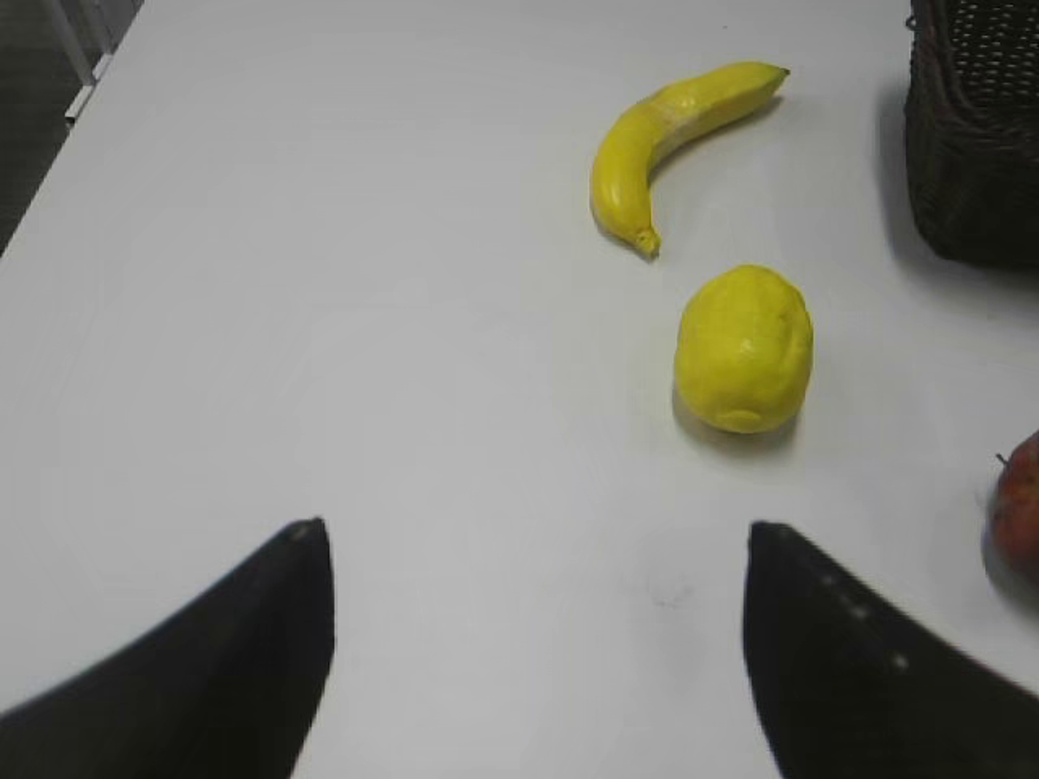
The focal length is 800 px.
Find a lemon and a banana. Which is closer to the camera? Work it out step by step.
Lemon: pixel (744, 349), depth ≈ 33.3 cm
Banana: pixel (669, 143), depth ≈ 47.7 cm
Comparison: 33.3 < 47.7
Answer: lemon
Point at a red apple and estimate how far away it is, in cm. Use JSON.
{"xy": [1018, 516], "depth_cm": 30.0}
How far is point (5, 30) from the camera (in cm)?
215.9
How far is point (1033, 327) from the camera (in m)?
0.399
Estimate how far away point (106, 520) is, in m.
0.369
